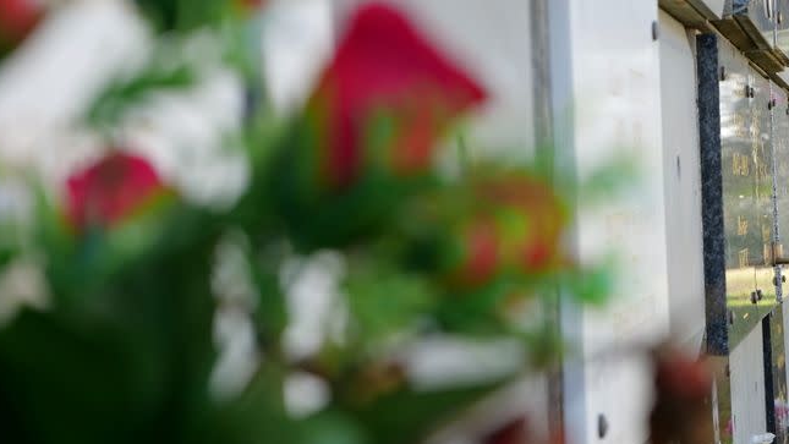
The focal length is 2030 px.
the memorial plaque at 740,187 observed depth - 4.69 m
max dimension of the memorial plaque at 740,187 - 0.68 m
